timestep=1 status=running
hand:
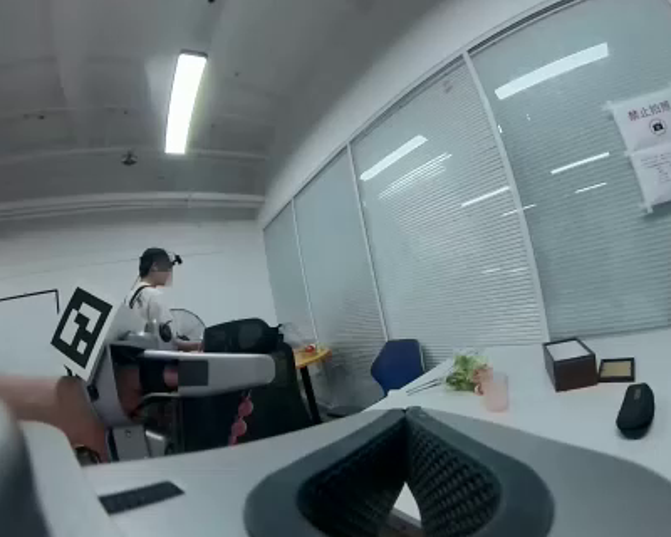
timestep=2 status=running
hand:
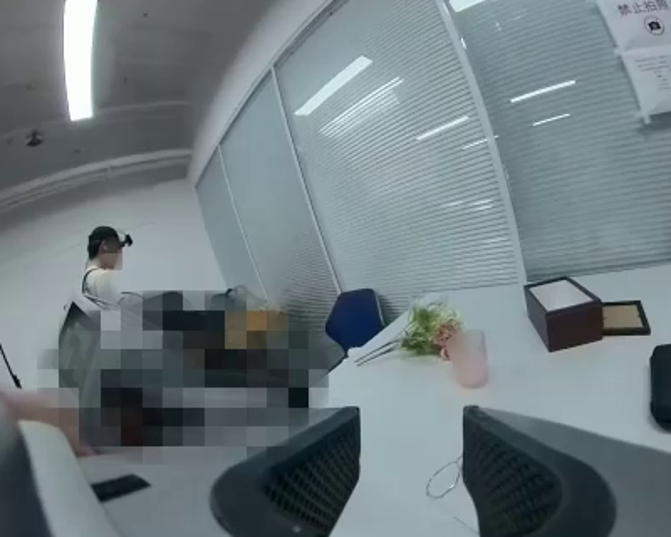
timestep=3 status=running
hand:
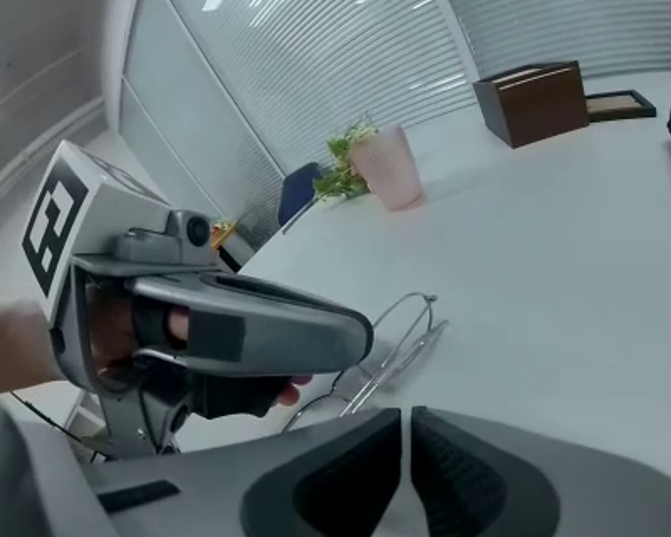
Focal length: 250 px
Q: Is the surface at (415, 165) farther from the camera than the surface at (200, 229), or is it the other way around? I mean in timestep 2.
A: The surface at (200, 229) is the farther one.
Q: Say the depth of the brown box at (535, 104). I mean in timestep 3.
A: The camera is 9.4 in from the brown box at (535, 104).
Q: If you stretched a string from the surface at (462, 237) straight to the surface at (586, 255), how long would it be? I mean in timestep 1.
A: Roughly 24.3 in in a straight line.
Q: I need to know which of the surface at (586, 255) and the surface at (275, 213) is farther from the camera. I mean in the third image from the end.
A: The surface at (275, 213), it's more distant.
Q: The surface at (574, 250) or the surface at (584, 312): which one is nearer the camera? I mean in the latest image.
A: The surface at (584, 312) is closest.
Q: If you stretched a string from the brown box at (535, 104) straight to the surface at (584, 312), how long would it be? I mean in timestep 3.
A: That's roughly 12.3 in.
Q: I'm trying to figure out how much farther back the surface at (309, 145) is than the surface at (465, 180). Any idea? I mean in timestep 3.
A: Around 34.3 in deeper.
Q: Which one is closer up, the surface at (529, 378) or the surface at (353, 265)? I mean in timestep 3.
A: The surface at (529, 378) sits closer.
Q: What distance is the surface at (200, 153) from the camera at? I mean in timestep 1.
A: Estimated at 118.6 in.
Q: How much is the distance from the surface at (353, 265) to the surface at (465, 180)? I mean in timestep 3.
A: I get 7.4 in.
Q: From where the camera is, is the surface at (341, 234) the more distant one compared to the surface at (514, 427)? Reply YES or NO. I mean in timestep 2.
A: YES
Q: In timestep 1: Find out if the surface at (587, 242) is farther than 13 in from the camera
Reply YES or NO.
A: YES
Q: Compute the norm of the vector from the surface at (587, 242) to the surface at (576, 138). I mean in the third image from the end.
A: That's roughly 18.2 in.
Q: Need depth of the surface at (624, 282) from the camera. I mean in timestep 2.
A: Depth: 17.2 in.
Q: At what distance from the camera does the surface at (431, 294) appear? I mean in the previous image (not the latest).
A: The camera is 42.3 in from the surface at (431, 294).
